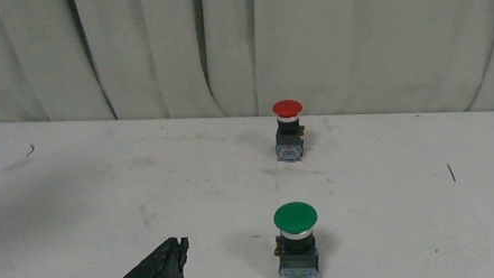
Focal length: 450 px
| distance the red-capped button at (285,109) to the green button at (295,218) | 21.3 cm |
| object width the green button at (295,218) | 3.7 cm |
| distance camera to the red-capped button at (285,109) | 56.6 cm |
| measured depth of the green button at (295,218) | 38.3 cm |
